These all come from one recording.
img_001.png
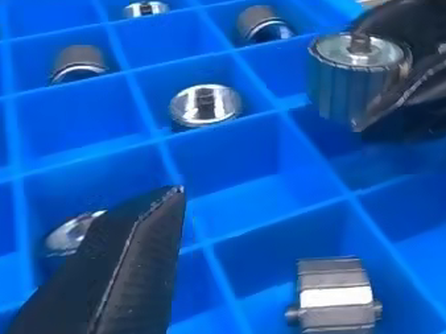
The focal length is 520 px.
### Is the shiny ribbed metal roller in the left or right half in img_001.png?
Right.

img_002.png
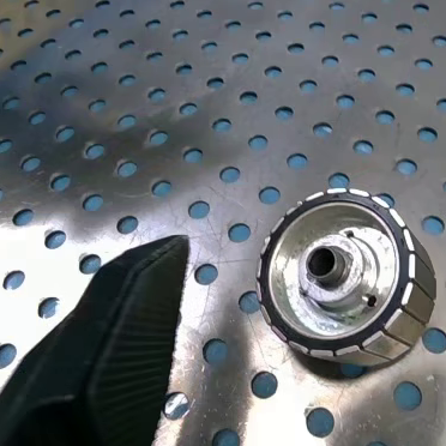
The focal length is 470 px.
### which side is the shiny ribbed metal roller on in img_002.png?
Right.

